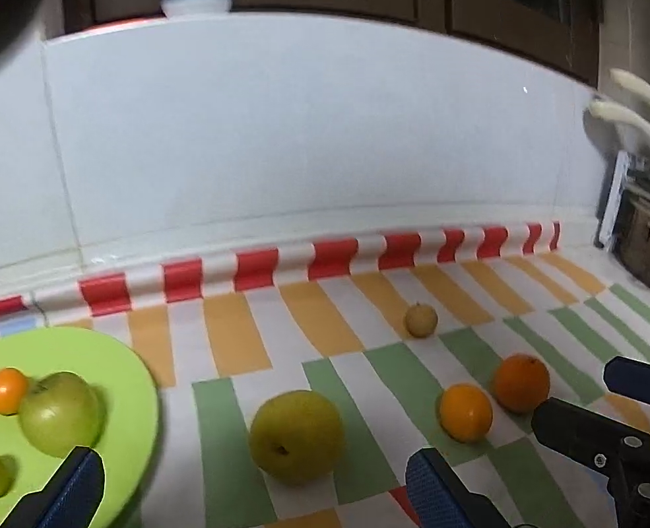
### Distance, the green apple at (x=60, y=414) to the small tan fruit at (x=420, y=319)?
26.3 cm

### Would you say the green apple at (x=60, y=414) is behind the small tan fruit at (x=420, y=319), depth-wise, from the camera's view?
nope

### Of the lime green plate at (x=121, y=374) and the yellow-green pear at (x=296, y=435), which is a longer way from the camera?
the lime green plate

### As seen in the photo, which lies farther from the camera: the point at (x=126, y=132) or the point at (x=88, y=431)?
the point at (x=126, y=132)

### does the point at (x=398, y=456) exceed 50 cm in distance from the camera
nope

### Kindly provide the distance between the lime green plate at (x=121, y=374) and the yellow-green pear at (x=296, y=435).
13.5 cm

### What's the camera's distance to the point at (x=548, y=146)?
47.7 cm

